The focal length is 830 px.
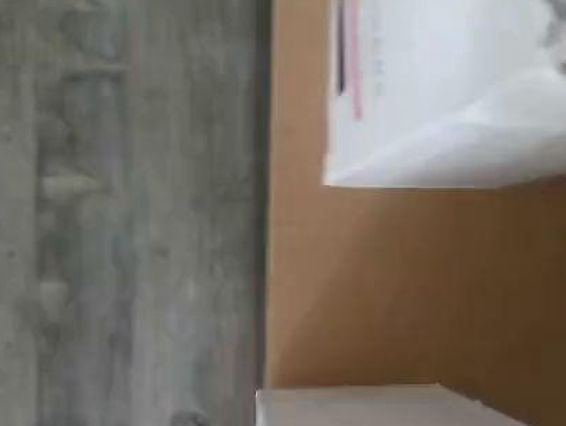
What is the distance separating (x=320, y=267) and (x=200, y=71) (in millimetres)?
118

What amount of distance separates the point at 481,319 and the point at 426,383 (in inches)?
1.22

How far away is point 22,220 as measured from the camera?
356 mm

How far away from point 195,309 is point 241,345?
26 mm

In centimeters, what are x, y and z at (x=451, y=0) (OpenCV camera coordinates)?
(3.2, -4.0, 16.4)

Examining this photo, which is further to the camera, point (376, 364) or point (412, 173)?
point (376, 364)

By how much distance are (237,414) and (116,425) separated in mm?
53

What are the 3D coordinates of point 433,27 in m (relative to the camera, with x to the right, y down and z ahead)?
(0.031, -0.038, 0.176)

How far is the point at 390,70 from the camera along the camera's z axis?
0.209 meters

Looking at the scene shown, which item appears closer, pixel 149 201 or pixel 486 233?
pixel 486 233

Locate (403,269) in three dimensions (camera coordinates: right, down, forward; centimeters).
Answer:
(4.4, 2.0, 30.5)

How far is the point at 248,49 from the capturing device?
1.231 ft

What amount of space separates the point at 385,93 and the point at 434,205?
10.1cm

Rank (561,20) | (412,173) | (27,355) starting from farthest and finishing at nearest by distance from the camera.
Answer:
1. (27,355)
2. (412,173)
3. (561,20)

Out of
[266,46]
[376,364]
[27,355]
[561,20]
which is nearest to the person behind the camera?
[561,20]

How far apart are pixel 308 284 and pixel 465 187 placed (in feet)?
0.216

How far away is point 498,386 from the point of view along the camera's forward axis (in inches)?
12.00

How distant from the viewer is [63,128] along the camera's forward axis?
1.185 ft

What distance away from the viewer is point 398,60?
201mm

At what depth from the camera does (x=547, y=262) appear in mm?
309

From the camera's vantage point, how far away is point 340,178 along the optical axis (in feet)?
0.936

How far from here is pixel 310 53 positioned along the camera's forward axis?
1.006 feet

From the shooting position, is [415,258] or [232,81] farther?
[232,81]
